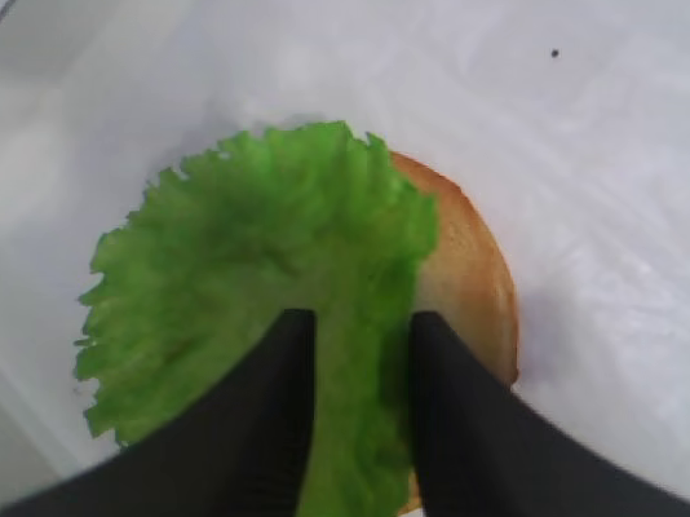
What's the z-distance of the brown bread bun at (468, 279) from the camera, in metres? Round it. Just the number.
0.16
